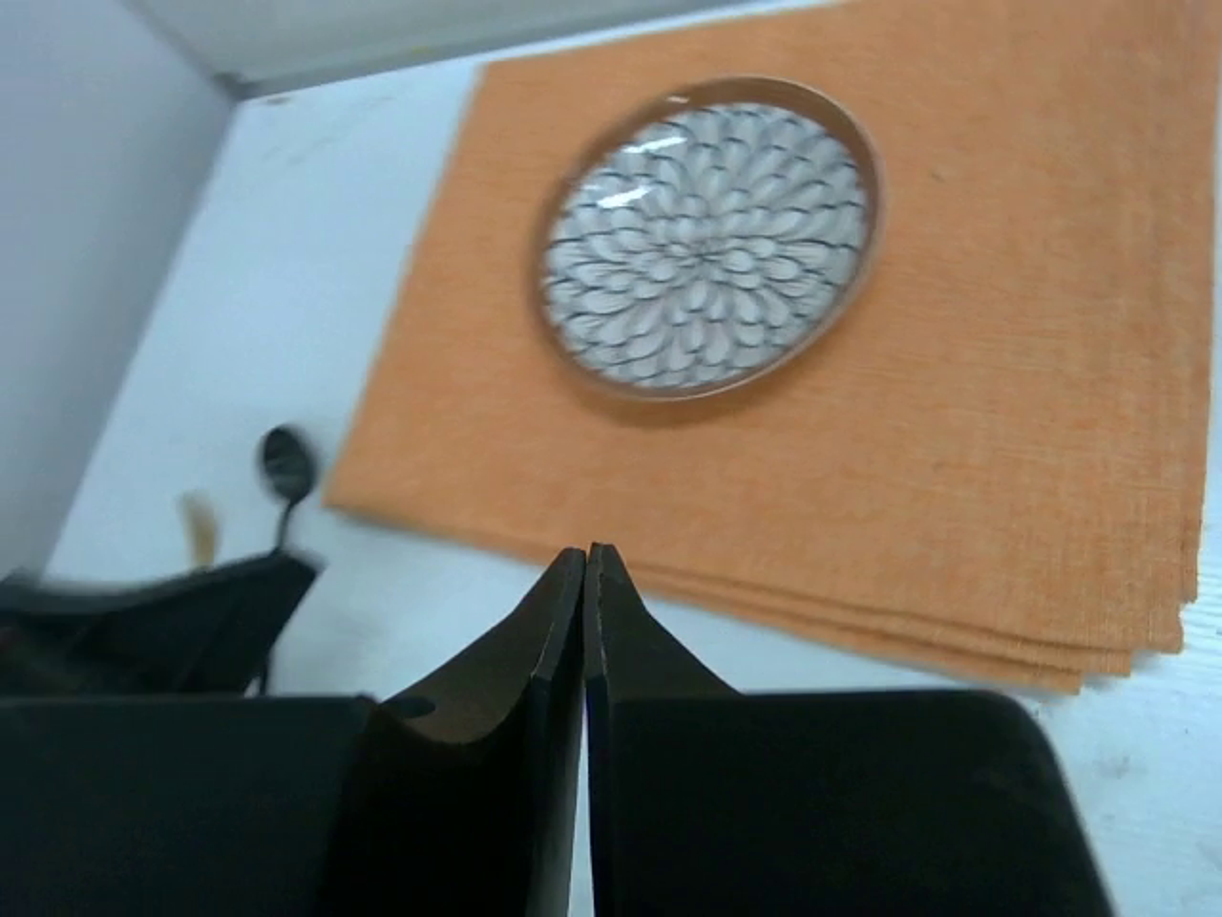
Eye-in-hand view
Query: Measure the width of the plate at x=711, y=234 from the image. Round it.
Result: 8 inches.
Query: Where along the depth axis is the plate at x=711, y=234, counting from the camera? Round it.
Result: 17 inches.
